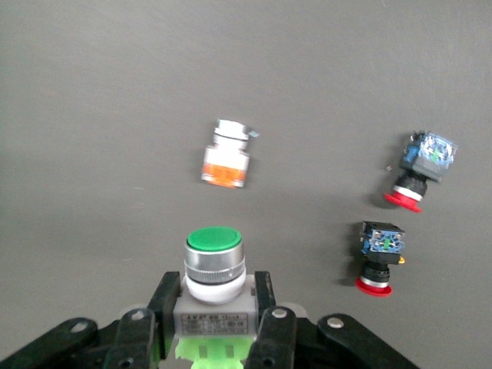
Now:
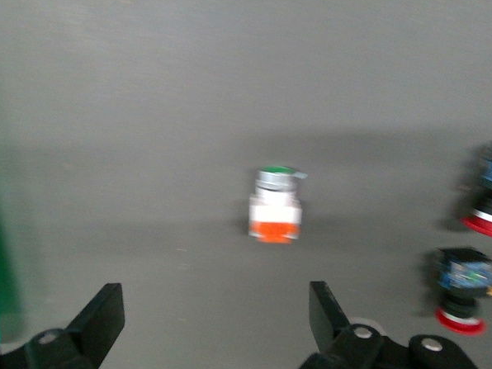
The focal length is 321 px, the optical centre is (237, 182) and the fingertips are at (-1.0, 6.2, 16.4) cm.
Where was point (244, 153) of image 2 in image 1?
[209, 108]
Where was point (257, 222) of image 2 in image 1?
[210, 164]
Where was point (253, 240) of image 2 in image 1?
[204, 183]
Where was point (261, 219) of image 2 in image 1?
[213, 162]
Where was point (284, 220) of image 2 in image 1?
[233, 167]
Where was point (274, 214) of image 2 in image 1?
[226, 159]
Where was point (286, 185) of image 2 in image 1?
[240, 135]
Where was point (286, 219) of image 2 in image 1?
[235, 166]
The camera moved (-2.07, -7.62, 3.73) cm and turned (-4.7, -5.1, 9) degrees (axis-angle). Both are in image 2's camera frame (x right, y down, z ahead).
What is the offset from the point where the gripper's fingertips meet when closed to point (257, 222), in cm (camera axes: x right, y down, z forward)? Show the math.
Same point in image 1: (210, 164)
Lens distortion: small
Without the rotation = (210, 164) rotated by (4.7, 5.1, -9) degrees = (234, 140)
Disparity in y = 140 − 222 = -82 px
Pixels from centre = 140 − 182 = -42 px
Depth = (focal length × move down − pixels from centre × move ahead) ÷ disparity = (321 × (-7.62) − (-42) × 3.73) ÷ (-82) = (-2446.02 − (-156.66)) ÷ (-82) = -2289.36 ÷ (-82) = 27.9 cm
Right of the camera = (x − centre x) × depth ÷ focal length = (257 − 237) × 27.9 ÷ 321 = 1.7 cm
Down from the camera = (y − centre y) × depth ÷ focal length = (222 − 182) × 27.9 ÷ 321 = 3.5 cm
From the fingertips = (right, down, depth) − fingertips = (1.7, 3.5, 27.9) − (-1.0, 6.2, 16.4) = (2.7, -2.7, 11.5) cm
Between the fingers? no
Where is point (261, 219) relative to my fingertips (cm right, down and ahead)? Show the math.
Same point in image 1: (213, 162)
Lens distortion: small
Without the rotation = (213, 162) rotated by (4.7, 5.1, -9) degrees = (237, 137)
Disparity in y = 137 − 219 = -82 px
Pixels from centre = 137 − 182 = -45 px
Depth = (focal length × move down − pixels from centre × move ahead) ÷ disparity = (321 × (-7.62) − (-45) × 3.73) ÷ (-82) = (-2446.02 − (-167.85)) ÷ (-82) = -2278.17 ÷ (-82) = 27.8 cm
Right of the camera = (x − centre x) × depth ÷ focal length = (261 − 237) × 27.8 ÷ 321 = 2.1 cm
Down from the camera = (y − centre y) × depth ÷ focal length = (219 − 182) × 27.8 ÷ 321 = 3.2 cm
From the fingertips = (right, down, depth) − fingertips = (2.1, 3.2, 27.8) − (-1.0, 6.2, 16.4) = (3.1, -3.0, 11.4) cm
Between the fingers? no
